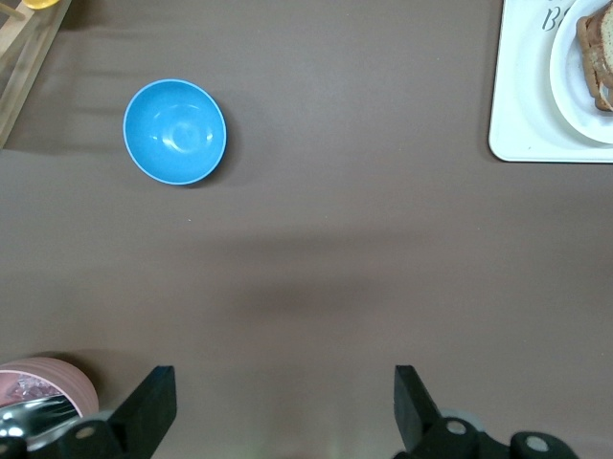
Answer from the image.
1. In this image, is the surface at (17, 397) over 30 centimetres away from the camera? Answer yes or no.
Yes
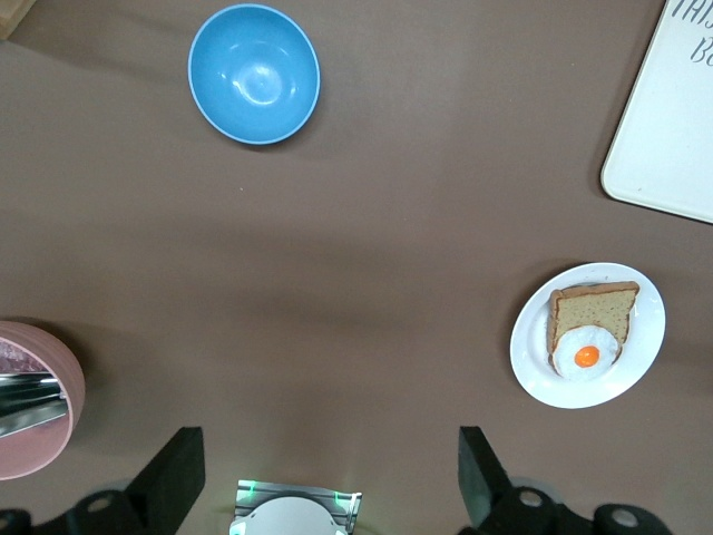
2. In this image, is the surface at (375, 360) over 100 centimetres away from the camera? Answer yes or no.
No
